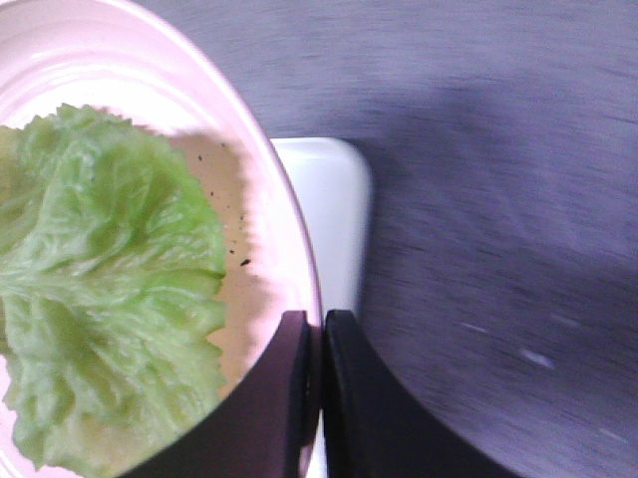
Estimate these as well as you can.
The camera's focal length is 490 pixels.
what is distance of pixel <566, 357> to the camera
Answer in a sentence.
The estimated depth of pixel <566, 357> from the camera is 23.4 cm.
please estimate depth for pixel <593, 184>
Answer in a sentence.
Pixel <593, 184> appears at a camera distance of 25.0 cm.
Is the camera more than 70 cm away from pixel <340, 20>?
No
Let me know the depth of pixel <389, 425>. Answer in a sentence.
The distance between the lens and pixel <389, 425> is 7.1 cm.
What's the depth of pixel <432, 138> in this frame? Answer in a sentence.
Looking through the camera, pixel <432, 138> is about 30.2 cm away.
